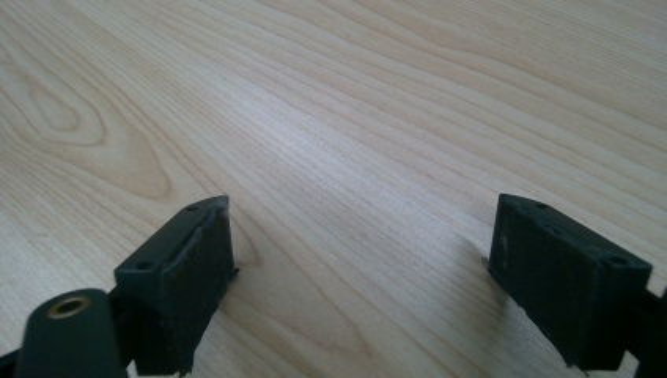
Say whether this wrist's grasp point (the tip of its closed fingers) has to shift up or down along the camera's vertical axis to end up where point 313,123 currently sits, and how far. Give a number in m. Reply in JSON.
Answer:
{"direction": "up", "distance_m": 0.032}

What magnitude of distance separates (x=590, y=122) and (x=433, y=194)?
3.04 inches

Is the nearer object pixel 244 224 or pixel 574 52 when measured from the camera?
pixel 244 224

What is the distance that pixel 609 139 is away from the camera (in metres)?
0.133

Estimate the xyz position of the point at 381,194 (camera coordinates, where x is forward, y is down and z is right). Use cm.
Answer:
(12.0, 0.2, 1.7)

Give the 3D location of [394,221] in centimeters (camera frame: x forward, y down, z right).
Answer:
(11.5, 1.1, 2.0)

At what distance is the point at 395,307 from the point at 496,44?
131 mm

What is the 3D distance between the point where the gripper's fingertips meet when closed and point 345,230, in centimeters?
0.9

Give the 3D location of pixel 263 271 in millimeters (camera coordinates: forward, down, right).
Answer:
(106, 26, -21)

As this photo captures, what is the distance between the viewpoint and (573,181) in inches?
4.86

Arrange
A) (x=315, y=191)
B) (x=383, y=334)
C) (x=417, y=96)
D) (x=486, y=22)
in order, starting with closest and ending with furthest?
1. (x=383, y=334)
2. (x=315, y=191)
3. (x=417, y=96)
4. (x=486, y=22)

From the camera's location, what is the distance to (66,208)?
115mm

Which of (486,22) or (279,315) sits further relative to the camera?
(486,22)

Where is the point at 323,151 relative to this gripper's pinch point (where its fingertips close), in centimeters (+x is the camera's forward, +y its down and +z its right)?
(1.6, -2.0, -1.2)

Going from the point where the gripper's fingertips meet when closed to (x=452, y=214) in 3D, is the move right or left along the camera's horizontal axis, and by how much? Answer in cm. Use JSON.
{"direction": "right", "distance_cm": 3.2}

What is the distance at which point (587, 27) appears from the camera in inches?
6.57

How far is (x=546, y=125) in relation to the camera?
5.37 inches

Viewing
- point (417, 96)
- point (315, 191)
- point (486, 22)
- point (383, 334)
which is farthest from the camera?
point (486, 22)

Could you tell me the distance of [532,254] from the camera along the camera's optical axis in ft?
0.246

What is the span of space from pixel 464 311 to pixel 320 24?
139mm

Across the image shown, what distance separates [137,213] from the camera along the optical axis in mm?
114

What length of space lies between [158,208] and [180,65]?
7.0 cm

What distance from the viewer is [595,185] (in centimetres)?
12.3

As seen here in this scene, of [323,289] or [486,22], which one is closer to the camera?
[323,289]

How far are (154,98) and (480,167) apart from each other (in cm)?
13.1

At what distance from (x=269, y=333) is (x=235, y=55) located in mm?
118

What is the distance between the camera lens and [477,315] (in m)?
0.100
